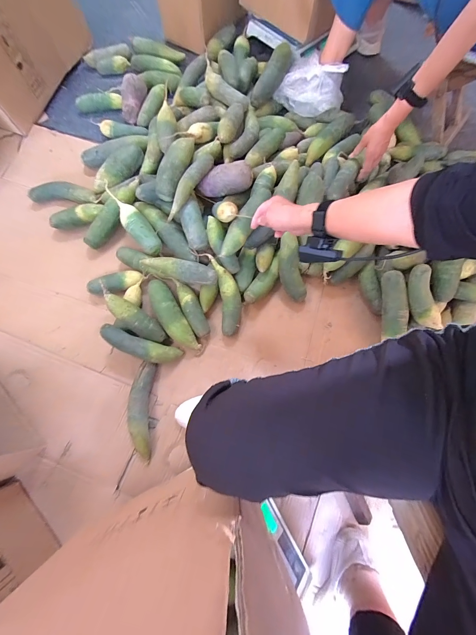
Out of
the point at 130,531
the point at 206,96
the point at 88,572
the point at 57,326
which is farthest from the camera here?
the point at 206,96

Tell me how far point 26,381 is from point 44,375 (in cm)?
4.9

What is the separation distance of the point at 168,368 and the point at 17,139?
993mm

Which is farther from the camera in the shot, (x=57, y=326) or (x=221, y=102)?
(x=221, y=102)

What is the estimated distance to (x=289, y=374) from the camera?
330 millimetres

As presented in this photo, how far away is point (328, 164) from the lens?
823 millimetres

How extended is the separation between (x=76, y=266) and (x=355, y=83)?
131.7cm

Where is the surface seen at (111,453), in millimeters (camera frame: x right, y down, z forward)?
(-324, 348, 679)

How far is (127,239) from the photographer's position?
0.839 metres

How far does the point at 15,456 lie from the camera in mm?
570

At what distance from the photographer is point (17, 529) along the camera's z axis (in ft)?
1.845

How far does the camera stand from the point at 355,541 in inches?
24.33

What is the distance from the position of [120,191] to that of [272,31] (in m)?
0.862

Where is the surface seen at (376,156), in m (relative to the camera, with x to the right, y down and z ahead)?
(0.389, -0.451, 0.744)

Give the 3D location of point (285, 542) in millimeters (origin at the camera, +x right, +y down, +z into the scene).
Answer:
(108, 512, 608)

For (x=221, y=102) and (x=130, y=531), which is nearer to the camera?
(x=130, y=531)

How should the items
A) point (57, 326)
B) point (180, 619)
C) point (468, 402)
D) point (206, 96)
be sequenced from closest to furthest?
1. point (180, 619)
2. point (468, 402)
3. point (57, 326)
4. point (206, 96)

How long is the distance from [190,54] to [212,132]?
62.6cm

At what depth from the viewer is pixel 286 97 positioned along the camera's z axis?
37.53 inches

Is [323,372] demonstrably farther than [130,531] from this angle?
No

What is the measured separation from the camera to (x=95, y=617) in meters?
0.221

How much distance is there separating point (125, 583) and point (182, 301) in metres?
0.578

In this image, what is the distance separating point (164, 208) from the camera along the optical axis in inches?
32.51
